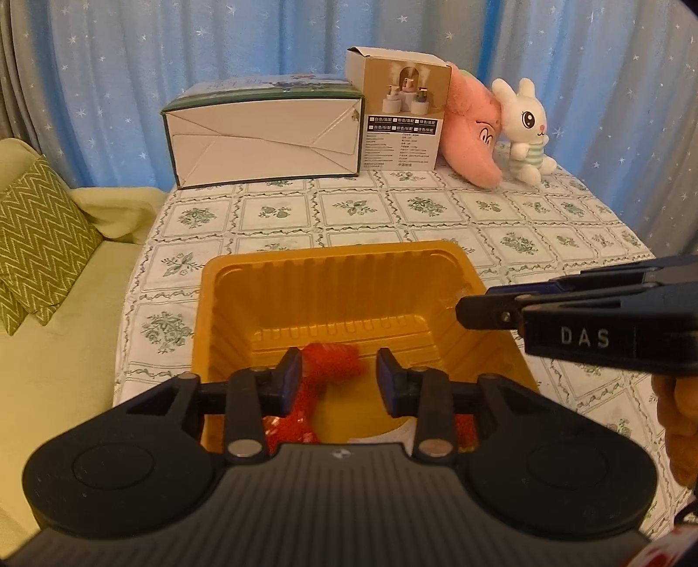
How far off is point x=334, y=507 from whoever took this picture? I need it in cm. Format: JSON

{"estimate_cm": 4.5}

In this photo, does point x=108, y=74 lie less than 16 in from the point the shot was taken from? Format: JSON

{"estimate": false}

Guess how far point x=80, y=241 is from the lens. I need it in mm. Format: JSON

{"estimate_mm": 746}

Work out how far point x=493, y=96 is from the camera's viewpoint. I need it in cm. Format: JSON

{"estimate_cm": 45.2}

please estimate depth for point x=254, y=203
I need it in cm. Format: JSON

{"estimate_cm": 40.7}

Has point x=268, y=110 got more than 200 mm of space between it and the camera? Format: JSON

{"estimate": true}

